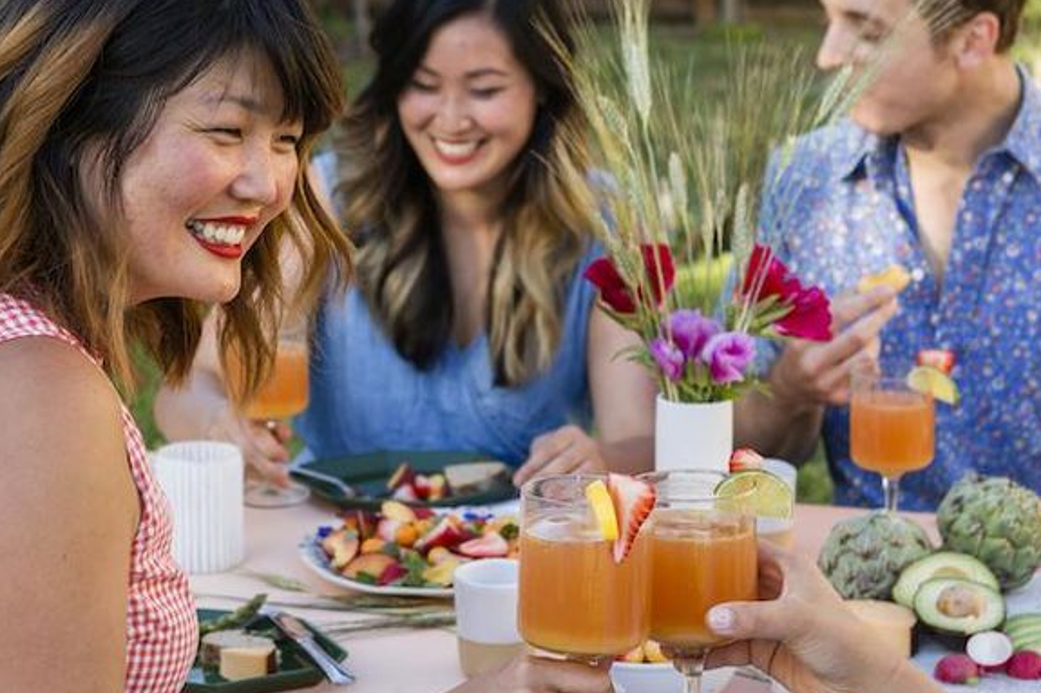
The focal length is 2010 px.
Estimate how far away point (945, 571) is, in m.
2.523
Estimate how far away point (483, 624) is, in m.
2.346
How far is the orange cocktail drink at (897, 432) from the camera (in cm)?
294.1
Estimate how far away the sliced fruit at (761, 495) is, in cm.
204.2
